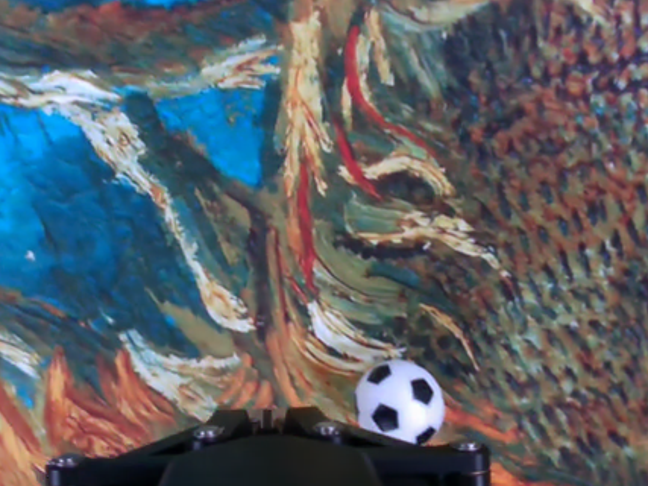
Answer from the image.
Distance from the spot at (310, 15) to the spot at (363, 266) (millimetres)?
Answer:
Best guess: 103 mm.
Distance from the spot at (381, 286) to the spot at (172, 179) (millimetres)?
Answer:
Best guess: 99 mm.
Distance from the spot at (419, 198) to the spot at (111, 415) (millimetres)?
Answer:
Best guess: 164 mm.
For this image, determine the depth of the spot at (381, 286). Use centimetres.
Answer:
I'd say 28.8 cm.
